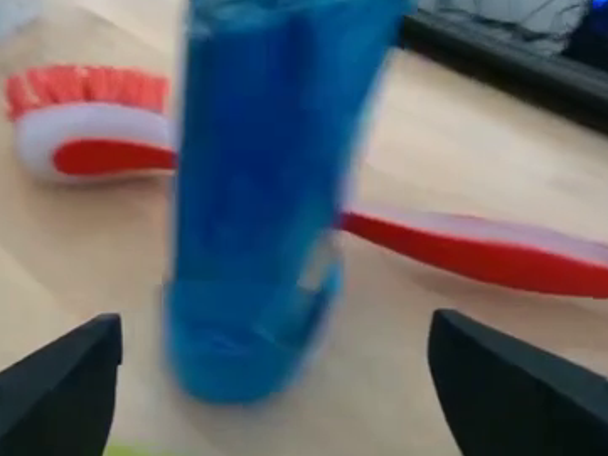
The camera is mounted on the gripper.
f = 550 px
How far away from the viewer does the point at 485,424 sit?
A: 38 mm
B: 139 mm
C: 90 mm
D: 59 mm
C
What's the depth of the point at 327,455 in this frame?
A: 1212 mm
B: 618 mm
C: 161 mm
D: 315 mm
C
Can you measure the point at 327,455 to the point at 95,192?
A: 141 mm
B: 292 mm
A
